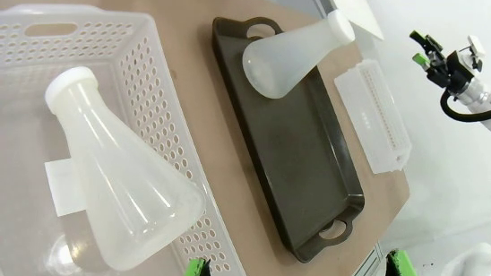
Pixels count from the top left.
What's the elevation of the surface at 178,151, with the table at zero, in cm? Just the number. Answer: 5.7
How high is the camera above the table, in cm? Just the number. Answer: 30.2
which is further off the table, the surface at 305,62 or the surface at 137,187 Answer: surface at 305,62
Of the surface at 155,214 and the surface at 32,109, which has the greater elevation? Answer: surface at 155,214
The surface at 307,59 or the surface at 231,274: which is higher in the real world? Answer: surface at 307,59
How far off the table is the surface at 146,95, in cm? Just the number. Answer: 3.9
